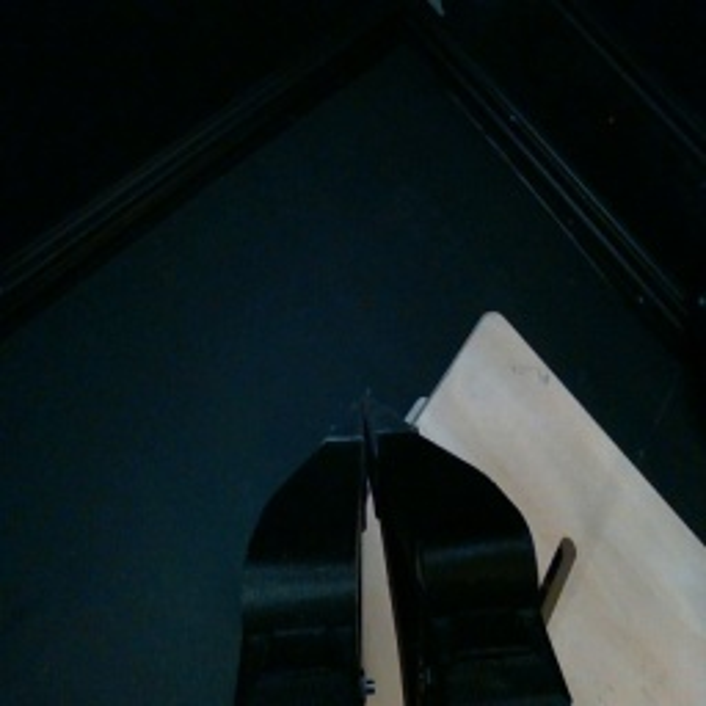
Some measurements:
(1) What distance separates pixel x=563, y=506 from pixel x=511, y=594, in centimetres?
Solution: 12.9 centimetres.
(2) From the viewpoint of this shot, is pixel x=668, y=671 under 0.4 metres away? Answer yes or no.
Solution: Yes.
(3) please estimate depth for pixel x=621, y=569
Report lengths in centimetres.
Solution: 18.0 centimetres.
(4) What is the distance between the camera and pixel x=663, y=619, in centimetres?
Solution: 17.7 centimetres.
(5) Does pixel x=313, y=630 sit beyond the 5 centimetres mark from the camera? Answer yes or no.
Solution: Yes.
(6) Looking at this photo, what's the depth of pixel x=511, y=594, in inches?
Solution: 2.8 inches.
